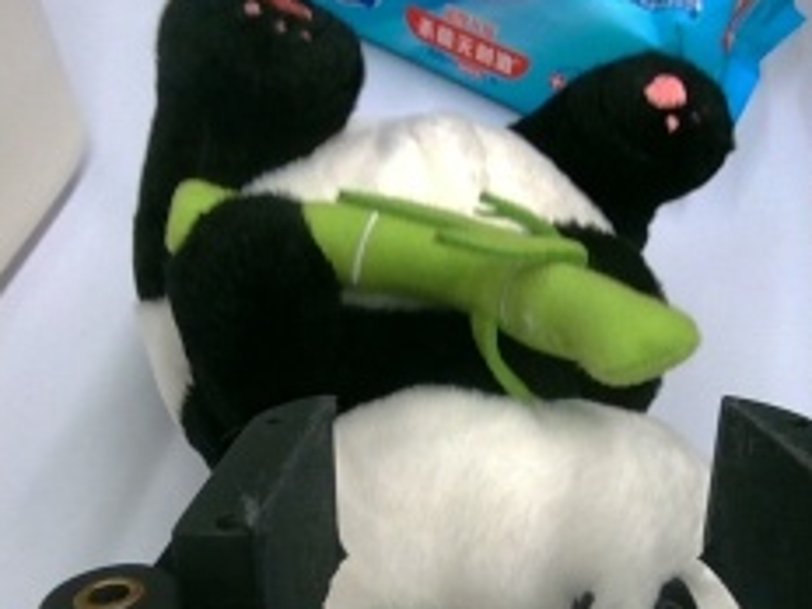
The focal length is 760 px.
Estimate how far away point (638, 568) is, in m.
0.14
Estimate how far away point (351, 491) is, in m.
0.14
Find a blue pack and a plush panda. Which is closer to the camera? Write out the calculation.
Blue pack: pixel (505, 36), depth ≈ 32.3 cm
Plush panda: pixel (505, 306), depth ≈ 15.4 cm
Depths: 15.4 < 32.3
Closer to the camera: plush panda
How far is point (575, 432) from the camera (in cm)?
14.6
